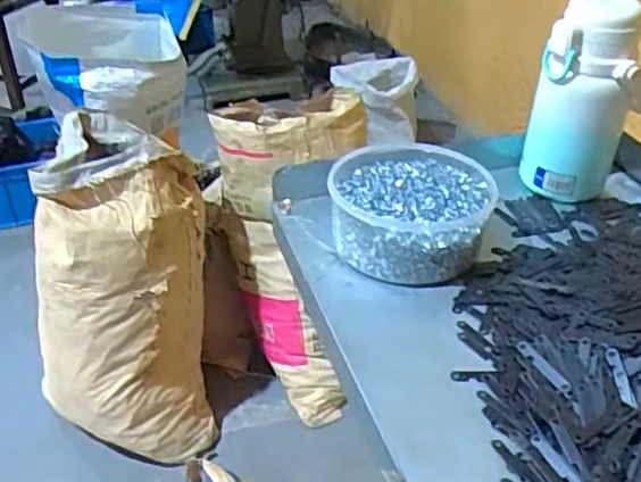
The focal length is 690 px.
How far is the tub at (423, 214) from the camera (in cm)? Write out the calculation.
Edge pixels: (328, 192), (498, 192)
Real size ≈ 16.3 cm
Size in the image = 498 − 328 = 170 px
Depth = focal length × real size / size in the image = 690 × 16.3 / 170 = 66.2 cm
